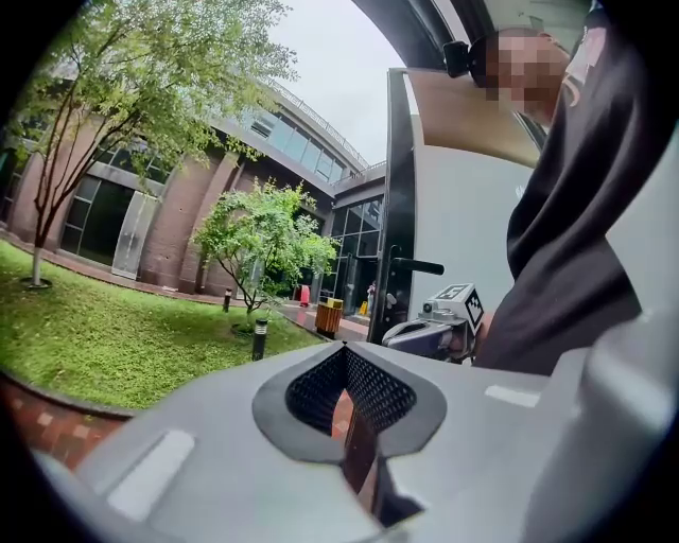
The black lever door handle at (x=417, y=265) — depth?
~36.3 centimeters
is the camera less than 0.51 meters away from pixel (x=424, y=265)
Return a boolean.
true
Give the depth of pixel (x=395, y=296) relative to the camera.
~39.9 centimeters
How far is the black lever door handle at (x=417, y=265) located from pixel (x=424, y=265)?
~1.8 centimeters
